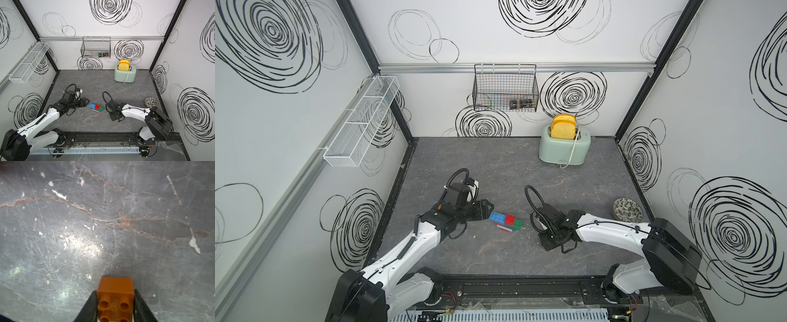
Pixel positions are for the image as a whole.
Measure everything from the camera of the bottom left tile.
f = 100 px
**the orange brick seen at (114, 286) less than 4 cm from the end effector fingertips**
Yep

